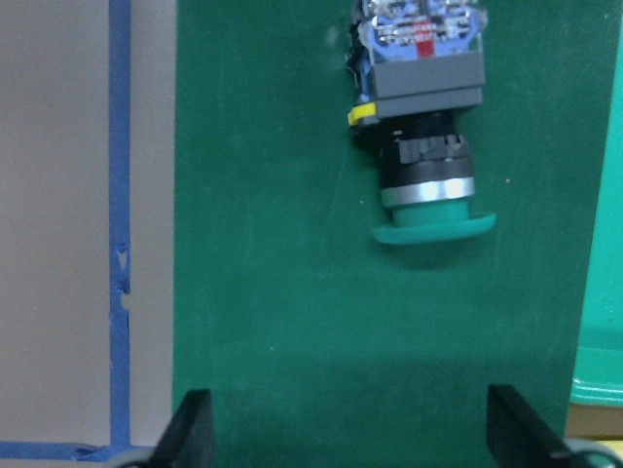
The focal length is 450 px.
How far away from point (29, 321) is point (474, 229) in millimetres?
215

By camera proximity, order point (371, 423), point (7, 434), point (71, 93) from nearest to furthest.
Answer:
1. point (371, 423)
2. point (71, 93)
3. point (7, 434)

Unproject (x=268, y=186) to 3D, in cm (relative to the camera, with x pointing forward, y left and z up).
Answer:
(15.3, 1.7, 1.5)

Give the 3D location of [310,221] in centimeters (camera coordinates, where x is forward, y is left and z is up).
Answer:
(15.6, 0.3, 0.3)

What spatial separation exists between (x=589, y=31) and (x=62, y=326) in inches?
10.27

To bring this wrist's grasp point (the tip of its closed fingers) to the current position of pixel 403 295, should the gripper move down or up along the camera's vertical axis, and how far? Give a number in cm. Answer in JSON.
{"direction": "up", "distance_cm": 3.7}

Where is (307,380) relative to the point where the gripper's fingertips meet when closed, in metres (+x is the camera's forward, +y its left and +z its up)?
(0.005, 0.015, 0.005)

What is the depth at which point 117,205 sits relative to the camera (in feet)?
0.72

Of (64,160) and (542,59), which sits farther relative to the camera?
(64,160)

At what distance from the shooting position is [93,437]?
23.5 centimetres

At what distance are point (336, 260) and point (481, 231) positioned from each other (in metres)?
0.05

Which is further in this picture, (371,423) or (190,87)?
(371,423)

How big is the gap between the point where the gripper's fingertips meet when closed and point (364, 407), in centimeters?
1.2

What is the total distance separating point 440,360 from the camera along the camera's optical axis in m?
0.17

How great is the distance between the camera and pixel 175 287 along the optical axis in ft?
0.51

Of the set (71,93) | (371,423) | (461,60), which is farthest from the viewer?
(71,93)

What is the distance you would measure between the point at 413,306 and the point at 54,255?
0.17 meters

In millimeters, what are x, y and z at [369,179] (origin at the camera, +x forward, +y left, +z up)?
(155, -18, 18)

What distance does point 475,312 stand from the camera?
0.543 feet

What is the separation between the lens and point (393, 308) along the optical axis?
0.16 metres

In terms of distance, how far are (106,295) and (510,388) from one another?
0.614 feet

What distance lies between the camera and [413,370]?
0.549 feet

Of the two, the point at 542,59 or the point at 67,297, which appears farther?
the point at 67,297

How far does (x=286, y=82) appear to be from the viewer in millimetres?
149

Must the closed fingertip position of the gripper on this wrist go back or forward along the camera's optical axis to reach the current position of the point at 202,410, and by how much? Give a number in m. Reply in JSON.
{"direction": "back", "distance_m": 0.026}

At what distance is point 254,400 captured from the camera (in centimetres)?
16.4
